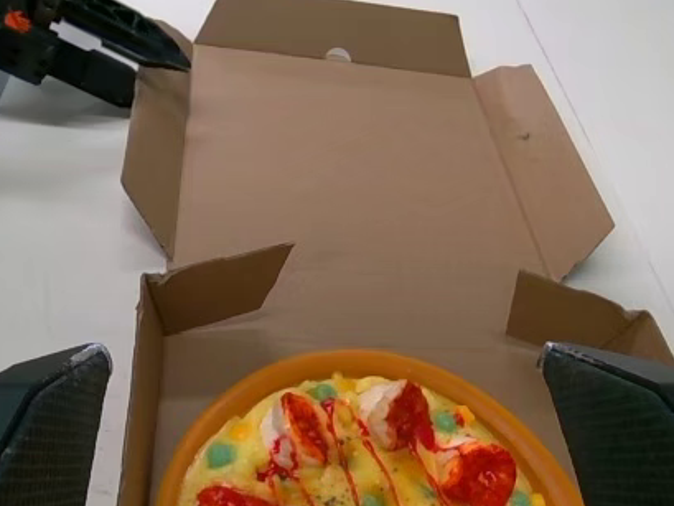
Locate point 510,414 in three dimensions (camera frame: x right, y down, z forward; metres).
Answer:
(0.075, 0.071, 0.284)

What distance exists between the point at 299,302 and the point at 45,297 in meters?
0.127

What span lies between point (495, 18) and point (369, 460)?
48.9 cm

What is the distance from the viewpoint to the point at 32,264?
1.041ft

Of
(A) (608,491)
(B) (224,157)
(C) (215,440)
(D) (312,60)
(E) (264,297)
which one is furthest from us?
(D) (312,60)

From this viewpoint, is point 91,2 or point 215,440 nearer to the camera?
point 215,440

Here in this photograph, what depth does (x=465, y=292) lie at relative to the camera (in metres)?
0.360

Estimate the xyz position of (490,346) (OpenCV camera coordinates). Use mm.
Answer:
(79, 49, 338)

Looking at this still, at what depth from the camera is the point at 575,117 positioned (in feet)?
1.747

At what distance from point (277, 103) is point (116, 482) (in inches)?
10.80

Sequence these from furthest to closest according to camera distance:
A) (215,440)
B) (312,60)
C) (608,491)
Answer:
1. (312,60)
2. (215,440)
3. (608,491)

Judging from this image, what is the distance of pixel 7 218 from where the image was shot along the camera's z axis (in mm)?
333

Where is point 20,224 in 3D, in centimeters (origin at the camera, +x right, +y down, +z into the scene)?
(-16.9, -1.5, 33.1)

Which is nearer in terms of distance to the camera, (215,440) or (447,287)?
(215,440)

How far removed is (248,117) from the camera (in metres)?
0.422

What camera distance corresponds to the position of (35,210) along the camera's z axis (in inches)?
13.39

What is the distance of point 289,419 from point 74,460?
0.603 ft

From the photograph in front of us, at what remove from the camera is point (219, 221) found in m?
0.356

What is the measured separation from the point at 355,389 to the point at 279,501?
0.064 m

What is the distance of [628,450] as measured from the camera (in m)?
0.082

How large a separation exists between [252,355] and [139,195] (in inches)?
4.12

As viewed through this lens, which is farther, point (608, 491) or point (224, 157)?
point (224, 157)

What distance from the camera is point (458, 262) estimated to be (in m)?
0.374
